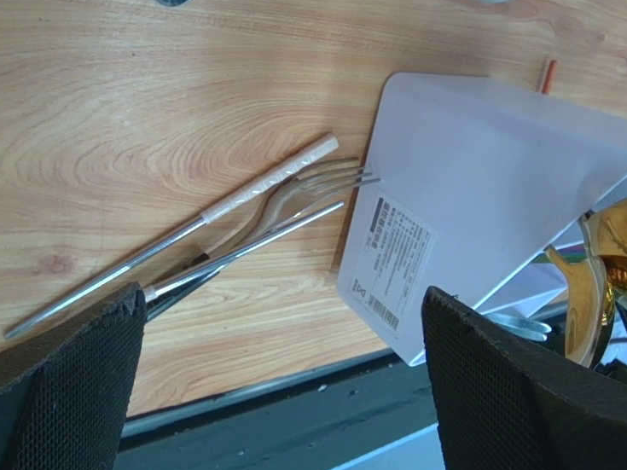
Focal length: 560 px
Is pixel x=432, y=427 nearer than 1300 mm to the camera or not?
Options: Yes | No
Yes

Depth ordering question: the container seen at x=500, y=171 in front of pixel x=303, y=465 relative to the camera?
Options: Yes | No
Yes

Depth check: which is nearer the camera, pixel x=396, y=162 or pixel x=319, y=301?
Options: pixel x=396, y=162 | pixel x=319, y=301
pixel x=396, y=162

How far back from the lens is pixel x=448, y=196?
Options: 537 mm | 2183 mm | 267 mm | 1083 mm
267 mm

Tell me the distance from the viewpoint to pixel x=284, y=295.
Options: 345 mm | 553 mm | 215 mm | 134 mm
345 mm

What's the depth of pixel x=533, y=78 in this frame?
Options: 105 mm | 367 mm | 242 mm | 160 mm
367 mm

